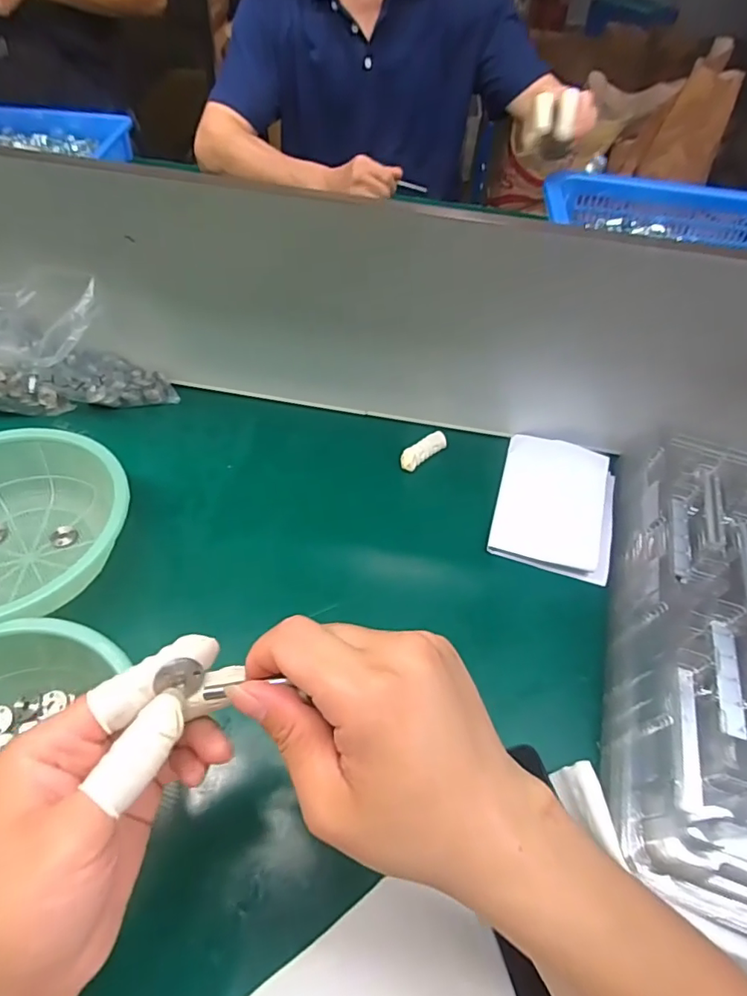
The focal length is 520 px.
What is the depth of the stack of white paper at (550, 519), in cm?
51.0
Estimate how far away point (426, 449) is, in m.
0.533
